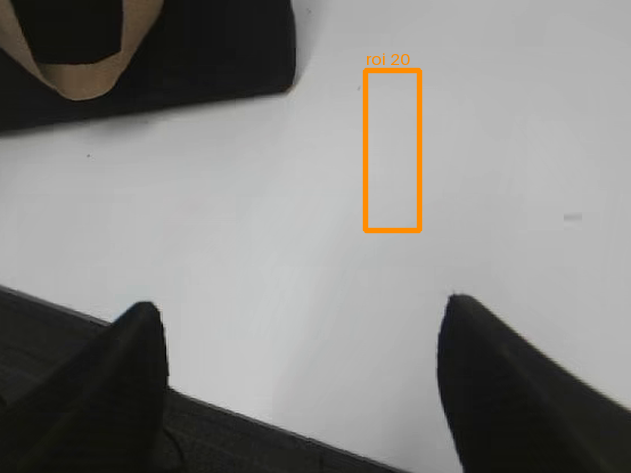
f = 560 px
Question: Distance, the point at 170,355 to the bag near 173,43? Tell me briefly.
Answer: Just about 0.182 m.

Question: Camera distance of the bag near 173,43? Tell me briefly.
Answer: Roughly 0.333 m.

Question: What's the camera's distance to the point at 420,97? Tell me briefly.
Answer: Roughly 0.381 m.

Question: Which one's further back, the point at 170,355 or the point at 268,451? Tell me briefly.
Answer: It would be the point at 268,451.

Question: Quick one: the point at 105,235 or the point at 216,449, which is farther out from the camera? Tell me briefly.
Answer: The point at 216,449 is further.

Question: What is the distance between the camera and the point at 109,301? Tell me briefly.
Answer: It's roughly 0.321 m from the lens.

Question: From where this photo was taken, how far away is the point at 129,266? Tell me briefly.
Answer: 0.330 m.

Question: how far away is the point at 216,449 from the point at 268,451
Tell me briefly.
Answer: It's about 0.099 m.

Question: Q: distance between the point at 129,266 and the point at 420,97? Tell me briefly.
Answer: Best guess: 0.220 m.

